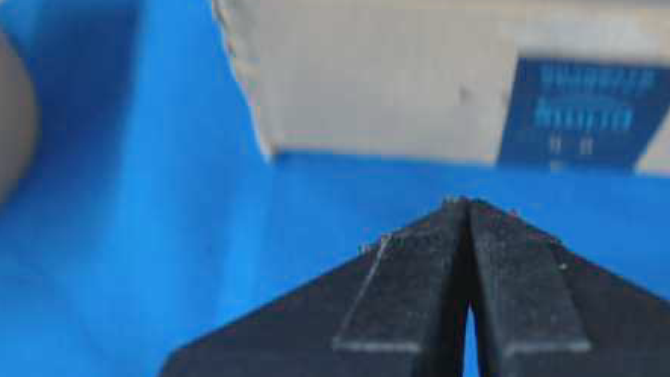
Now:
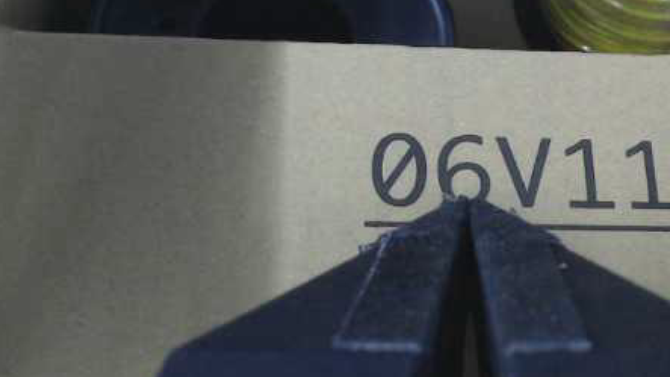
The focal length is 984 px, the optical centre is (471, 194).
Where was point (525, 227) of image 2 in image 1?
on the gripper
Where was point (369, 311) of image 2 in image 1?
on the gripper
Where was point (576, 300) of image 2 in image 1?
on the gripper
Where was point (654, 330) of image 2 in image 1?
on the gripper
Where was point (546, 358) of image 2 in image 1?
on the gripper
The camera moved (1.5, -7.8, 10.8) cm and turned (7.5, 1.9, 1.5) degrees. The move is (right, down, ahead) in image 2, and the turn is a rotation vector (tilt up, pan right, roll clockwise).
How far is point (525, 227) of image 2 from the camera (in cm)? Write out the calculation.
Same point in image 1: it moves with the camera, so can't triangulate
Estimated depth ~ 14.3 cm
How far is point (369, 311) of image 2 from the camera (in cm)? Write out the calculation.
Same point in image 1: it moves with the camera, so can't triangulate
Estimated depth ~ 10.6 cm
